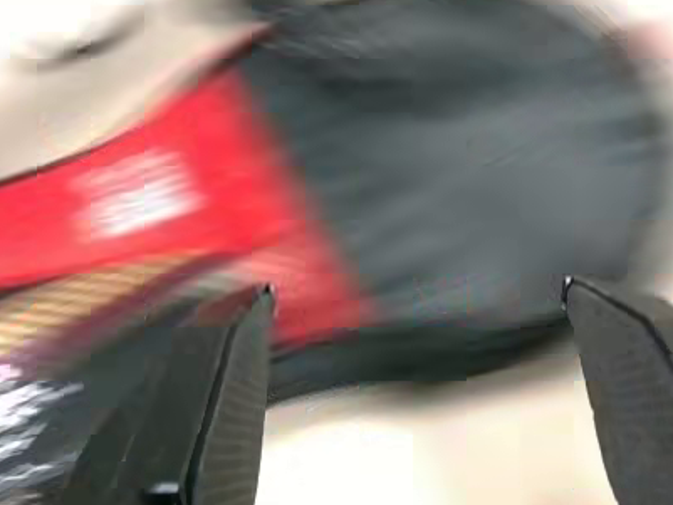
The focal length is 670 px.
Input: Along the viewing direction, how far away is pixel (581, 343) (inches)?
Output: 4.0 inches
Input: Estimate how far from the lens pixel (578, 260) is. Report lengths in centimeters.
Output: 19.9 centimeters
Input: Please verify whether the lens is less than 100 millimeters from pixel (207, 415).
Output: yes
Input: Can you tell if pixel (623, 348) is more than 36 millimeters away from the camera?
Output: yes
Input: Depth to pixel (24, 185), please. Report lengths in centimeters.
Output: 24.0 centimeters
